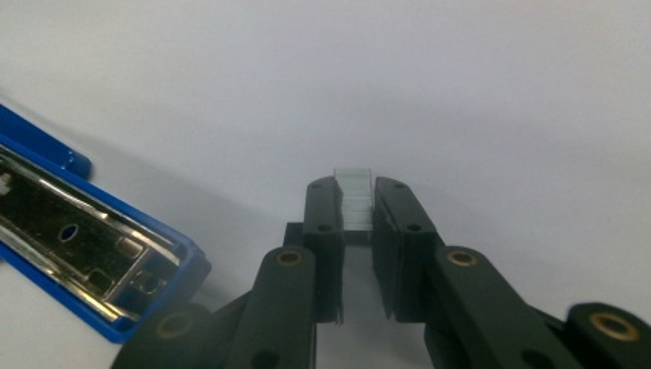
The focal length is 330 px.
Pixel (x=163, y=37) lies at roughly 18.3 centimetres from the camera.
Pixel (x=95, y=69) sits 17.2 centimetres from the camera.
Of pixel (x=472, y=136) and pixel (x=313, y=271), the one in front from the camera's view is pixel (x=313, y=271).
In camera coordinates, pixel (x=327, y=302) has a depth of 7.4 centimetres.
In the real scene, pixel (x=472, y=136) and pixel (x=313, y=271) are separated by 9.7 centimetres, point to point.
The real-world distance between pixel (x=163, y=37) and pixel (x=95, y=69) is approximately 3.8 centimetres.
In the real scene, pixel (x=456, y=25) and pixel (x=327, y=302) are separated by 15.8 centimetres, point to point.
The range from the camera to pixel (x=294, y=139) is 13.7 centimetres.
